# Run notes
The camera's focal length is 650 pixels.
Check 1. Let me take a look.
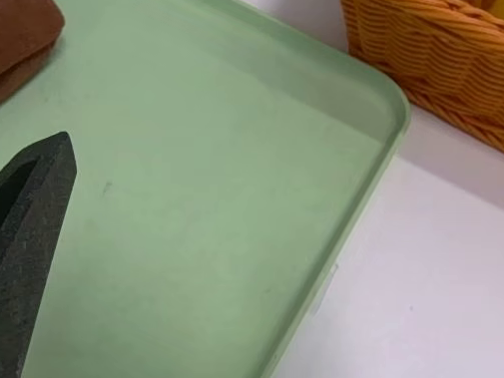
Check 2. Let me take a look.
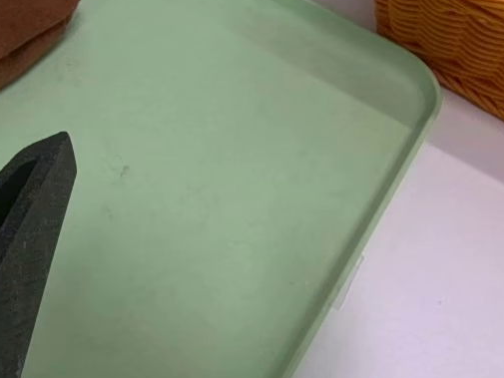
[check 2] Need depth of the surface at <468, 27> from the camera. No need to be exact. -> Roughly 31 centimetres.
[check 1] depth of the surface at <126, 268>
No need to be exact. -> Roughly 28 centimetres.
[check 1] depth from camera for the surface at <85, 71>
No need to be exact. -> Roughly 35 centimetres.
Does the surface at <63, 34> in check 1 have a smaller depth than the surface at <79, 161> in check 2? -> No.
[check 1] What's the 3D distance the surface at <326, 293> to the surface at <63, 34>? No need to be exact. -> Roughly 21 centimetres.
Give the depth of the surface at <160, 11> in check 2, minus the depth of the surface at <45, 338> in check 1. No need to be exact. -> 10 centimetres.
